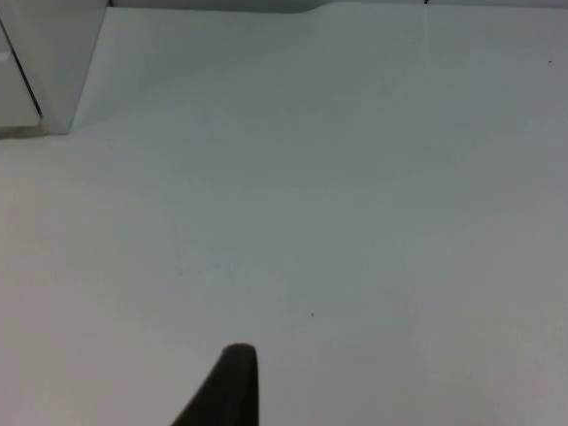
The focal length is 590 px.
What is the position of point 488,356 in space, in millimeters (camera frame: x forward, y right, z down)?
(409, 141, 99)

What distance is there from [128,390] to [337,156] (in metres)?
0.271

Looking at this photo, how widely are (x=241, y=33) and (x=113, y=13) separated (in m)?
0.165

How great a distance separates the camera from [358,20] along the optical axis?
0.683 m

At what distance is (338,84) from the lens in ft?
2.004

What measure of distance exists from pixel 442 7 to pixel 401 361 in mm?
455

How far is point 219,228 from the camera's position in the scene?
495 mm

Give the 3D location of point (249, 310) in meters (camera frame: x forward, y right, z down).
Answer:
(0.442, -0.026, 0.073)

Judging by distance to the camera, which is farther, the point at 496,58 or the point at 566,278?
the point at 496,58

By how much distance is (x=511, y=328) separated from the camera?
423mm

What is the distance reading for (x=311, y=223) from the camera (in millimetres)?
493

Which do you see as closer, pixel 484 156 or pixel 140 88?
pixel 484 156

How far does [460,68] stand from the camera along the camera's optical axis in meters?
0.619

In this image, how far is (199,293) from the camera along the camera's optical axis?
454 millimetres

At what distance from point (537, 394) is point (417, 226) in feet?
0.510

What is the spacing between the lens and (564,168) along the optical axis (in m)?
0.521

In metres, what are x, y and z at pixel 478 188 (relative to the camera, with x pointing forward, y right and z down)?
(0.510, 0.166, -0.021)

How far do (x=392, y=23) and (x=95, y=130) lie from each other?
1.137 ft

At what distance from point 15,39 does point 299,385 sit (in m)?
0.357

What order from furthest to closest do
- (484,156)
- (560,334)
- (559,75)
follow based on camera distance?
1. (559,75)
2. (484,156)
3. (560,334)

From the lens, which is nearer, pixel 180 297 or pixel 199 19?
pixel 180 297

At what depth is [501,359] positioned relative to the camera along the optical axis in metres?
0.407

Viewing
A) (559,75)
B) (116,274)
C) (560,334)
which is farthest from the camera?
(559,75)
